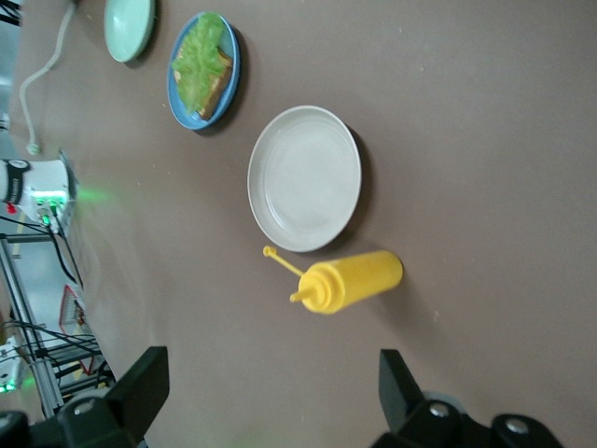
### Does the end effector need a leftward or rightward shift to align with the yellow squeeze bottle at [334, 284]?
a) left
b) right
b)

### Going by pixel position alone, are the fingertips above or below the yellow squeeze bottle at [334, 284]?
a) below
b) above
a)

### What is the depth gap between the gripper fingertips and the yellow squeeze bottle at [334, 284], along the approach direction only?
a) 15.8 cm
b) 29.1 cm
a)

